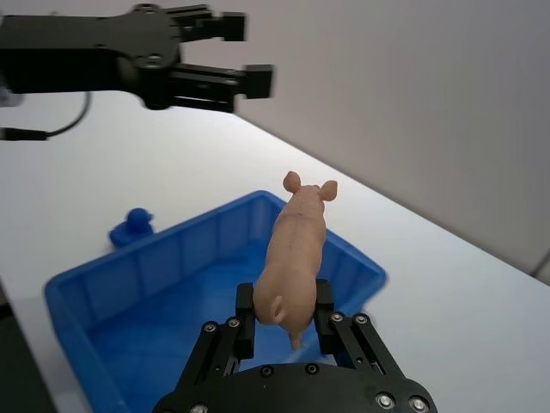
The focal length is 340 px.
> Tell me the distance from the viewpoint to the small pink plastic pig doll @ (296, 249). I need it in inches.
6.6 in from the camera.
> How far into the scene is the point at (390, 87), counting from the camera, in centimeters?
It's about 50.4 cm away.
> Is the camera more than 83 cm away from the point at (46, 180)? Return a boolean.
False
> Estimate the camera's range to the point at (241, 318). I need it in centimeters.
About 15.0 cm from the camera.
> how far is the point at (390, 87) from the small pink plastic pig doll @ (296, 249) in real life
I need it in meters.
I'd say 0.425 m.
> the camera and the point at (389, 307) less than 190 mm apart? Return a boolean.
False
